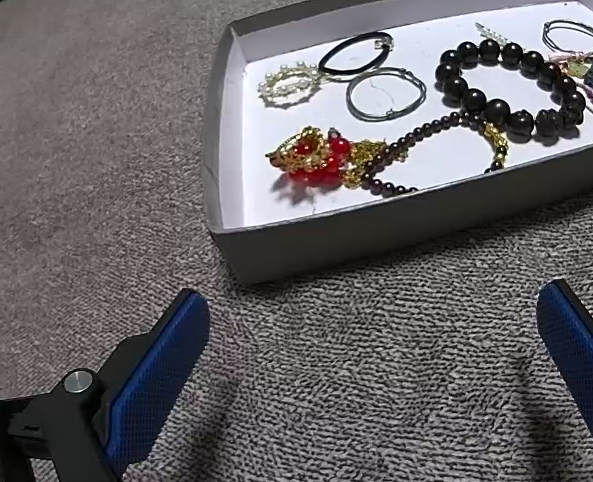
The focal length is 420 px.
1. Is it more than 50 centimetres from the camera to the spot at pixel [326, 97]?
no
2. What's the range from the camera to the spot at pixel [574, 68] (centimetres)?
around 20.7 centimetres
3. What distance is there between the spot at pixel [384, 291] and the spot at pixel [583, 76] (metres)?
around 0.188 metres
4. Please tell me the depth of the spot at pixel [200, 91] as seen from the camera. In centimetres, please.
around 27.6 centimetres
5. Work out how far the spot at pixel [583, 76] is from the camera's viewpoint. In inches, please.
around 8.0 inches
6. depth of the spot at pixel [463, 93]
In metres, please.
around 0.206 metres
